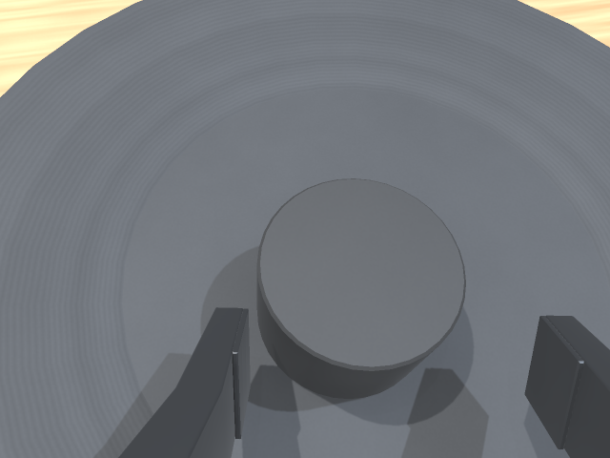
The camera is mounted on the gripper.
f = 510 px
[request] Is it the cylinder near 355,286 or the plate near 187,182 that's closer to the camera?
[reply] the cylinder
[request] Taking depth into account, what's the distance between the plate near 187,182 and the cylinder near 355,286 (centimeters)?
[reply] 7.8 cm
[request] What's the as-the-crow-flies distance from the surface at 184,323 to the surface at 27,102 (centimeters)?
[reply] 9.1 cm
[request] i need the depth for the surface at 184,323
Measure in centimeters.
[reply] 14.7 cm
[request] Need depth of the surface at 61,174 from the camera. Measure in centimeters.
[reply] 15.9 cm
